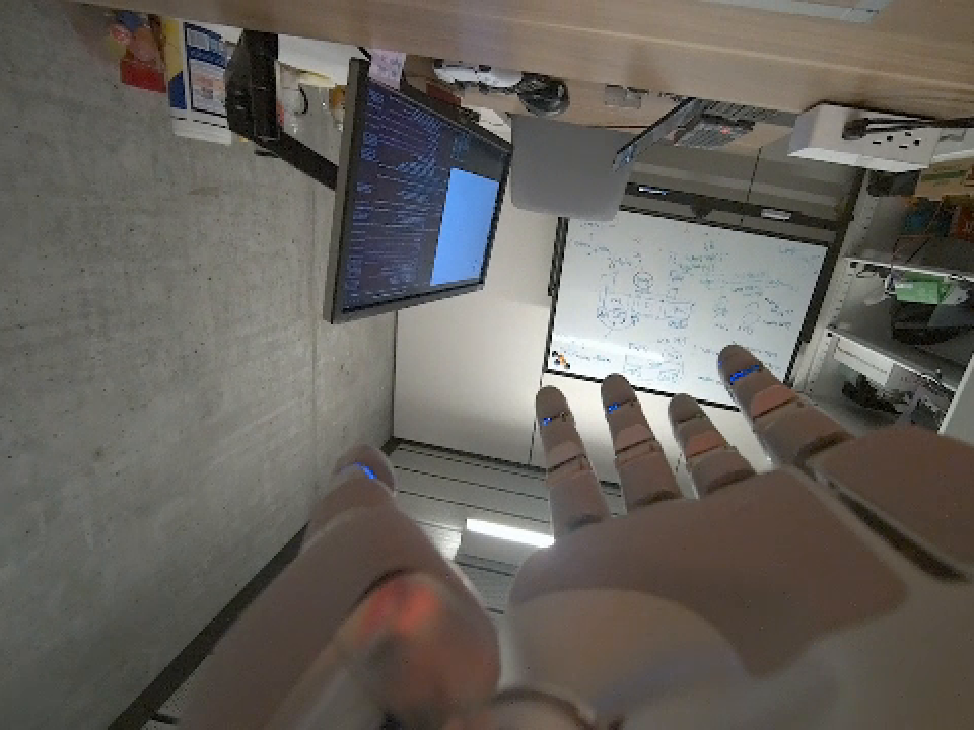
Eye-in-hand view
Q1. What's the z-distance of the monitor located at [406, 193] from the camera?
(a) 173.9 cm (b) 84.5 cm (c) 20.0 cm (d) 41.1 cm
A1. (b) 84.5 cm

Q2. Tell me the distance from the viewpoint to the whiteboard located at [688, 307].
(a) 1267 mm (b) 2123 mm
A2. (b) 2123 mm

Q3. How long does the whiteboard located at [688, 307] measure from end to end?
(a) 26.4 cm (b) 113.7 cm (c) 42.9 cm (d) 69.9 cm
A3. (b) 113.7 cm

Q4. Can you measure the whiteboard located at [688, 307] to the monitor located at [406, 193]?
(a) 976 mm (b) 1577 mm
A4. (b) 1577 mm

